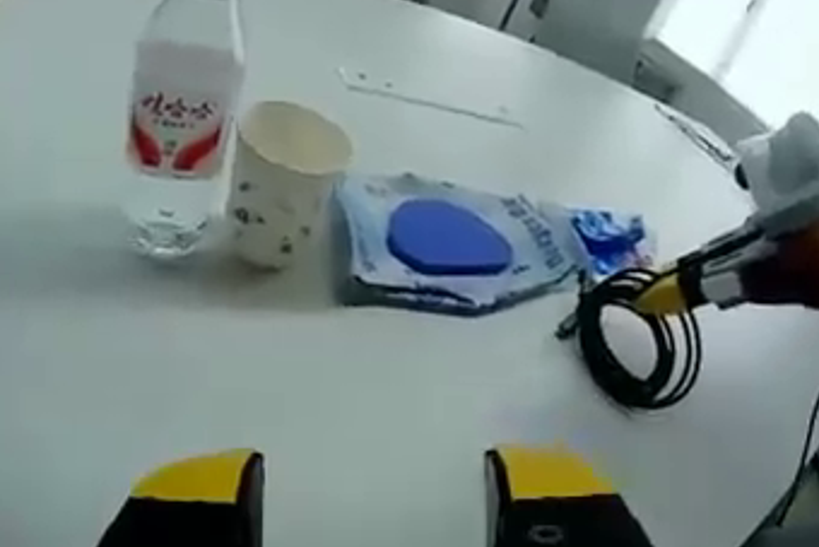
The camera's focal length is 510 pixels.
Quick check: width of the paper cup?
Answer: 5 cm.
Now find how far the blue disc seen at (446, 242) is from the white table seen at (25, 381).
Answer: 29 cm.
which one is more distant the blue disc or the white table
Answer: The blue disc.
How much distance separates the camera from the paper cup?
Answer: 25 cm.
